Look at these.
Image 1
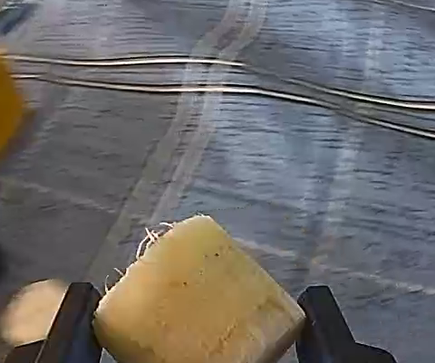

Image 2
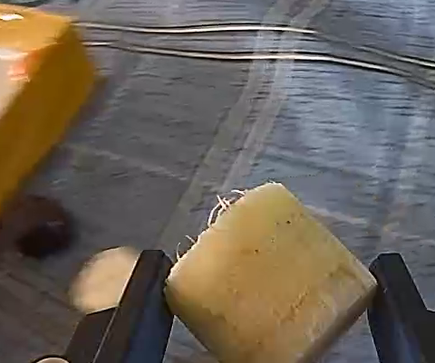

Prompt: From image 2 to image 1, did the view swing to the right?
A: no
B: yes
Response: B

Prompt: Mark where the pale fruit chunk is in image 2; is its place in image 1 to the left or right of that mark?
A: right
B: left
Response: B

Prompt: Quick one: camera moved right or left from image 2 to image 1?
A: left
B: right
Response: B

